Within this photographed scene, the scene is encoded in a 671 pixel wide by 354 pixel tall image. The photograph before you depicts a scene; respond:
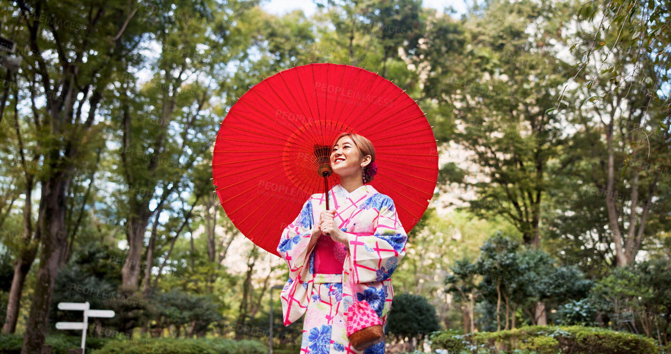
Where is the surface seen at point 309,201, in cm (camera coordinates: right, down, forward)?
(-19, 18, 321)

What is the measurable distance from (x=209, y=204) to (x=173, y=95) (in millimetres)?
8474

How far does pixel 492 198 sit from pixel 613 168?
13.9 ft

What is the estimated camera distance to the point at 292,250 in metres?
2.93

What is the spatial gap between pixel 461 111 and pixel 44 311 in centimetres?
1440

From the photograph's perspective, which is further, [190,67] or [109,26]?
[190,67]

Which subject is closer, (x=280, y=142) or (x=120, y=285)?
(x=280, y=142)

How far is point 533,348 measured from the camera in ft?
25.7

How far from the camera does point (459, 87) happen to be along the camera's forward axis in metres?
15.6

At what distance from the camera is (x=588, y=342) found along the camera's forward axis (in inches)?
295

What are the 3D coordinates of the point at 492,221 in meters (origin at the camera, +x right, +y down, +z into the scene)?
(6.08, 1.71, 16.72)

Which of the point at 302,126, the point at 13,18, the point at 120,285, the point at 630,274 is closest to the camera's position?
the point at 302,126

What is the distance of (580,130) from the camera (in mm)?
16328

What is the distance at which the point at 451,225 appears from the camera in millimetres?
24922

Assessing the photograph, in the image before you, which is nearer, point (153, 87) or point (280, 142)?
point (280, 142)

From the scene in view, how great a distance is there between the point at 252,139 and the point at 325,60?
10.7 metres

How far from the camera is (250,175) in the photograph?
3311 millimetres

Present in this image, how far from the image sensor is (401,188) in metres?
3.44

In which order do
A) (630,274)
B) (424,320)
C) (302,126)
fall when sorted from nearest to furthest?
(302,126) < (630,274) < (424,320)

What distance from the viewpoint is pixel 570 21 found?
15016 millimetres

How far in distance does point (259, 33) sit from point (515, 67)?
1016 cm

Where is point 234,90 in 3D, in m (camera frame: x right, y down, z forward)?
(-3.35, -2.88, 14.38)

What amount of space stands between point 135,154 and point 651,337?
1406 cm
